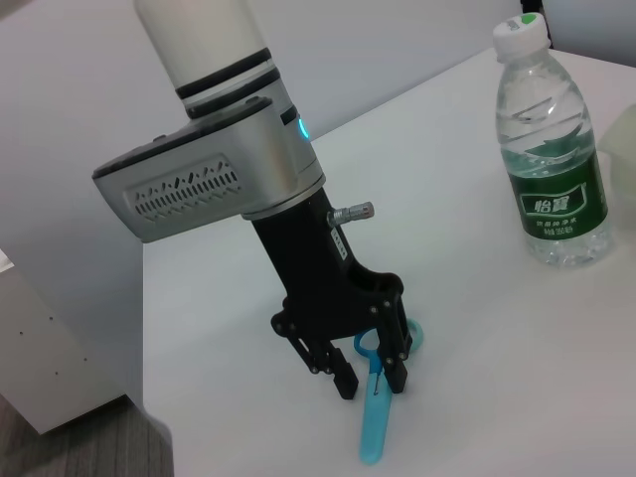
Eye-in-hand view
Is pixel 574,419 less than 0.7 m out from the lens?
yes
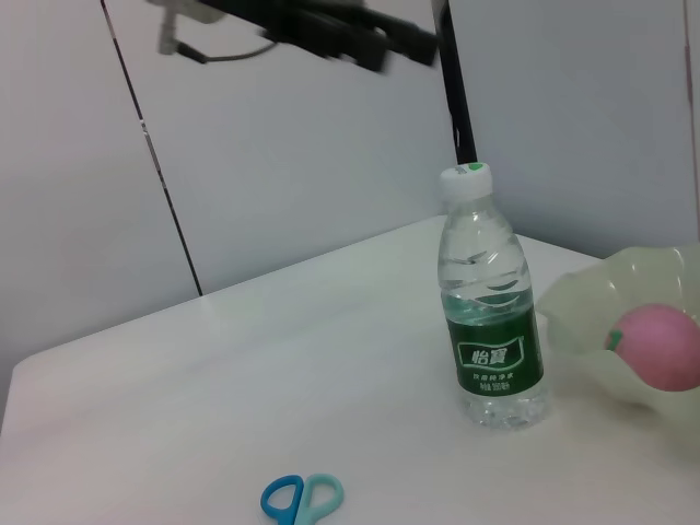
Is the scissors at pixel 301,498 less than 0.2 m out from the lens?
no
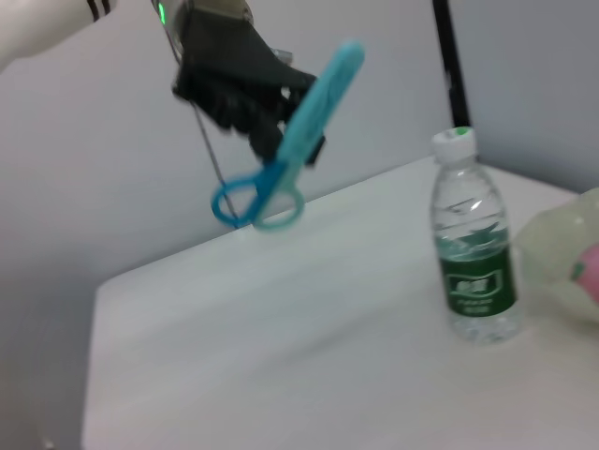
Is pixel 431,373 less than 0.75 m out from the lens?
yes
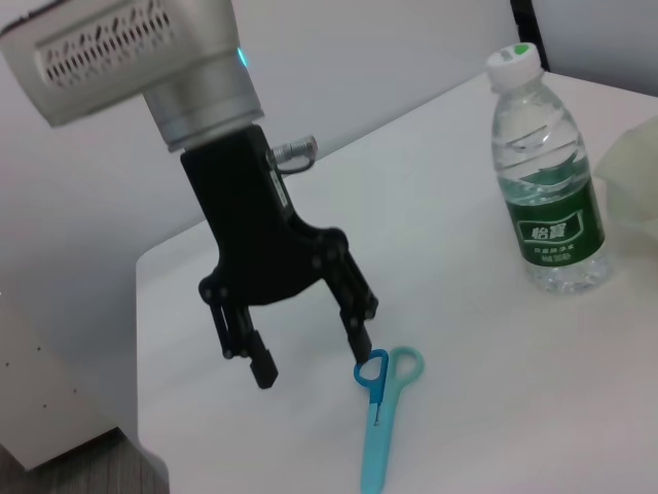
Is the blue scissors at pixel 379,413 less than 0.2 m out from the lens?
no
